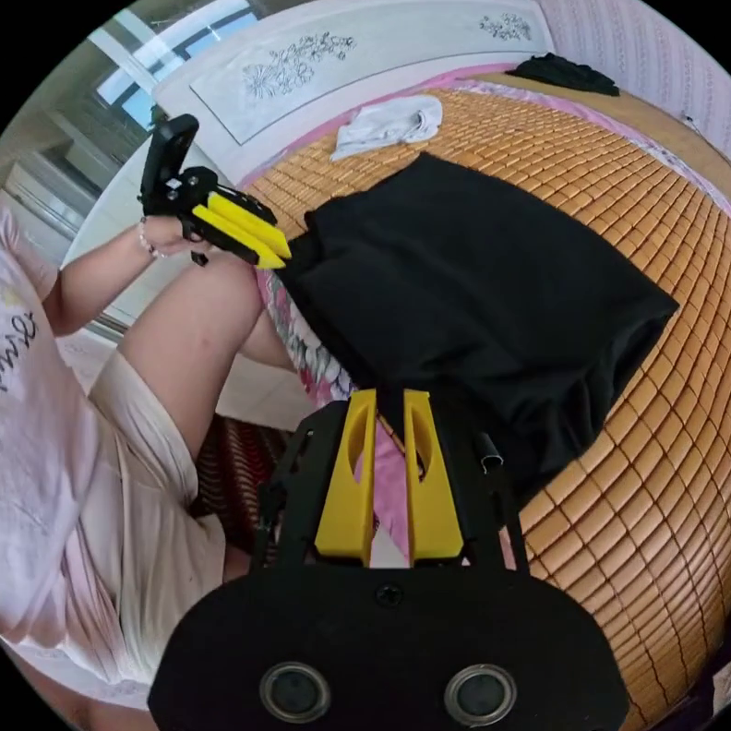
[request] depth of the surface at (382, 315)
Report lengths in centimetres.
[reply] 28.8 centimetres
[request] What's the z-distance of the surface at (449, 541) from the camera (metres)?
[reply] 0.053 metres
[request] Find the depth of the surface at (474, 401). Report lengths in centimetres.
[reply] 21.7 centimetres
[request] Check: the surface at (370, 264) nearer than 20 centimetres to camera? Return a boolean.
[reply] False
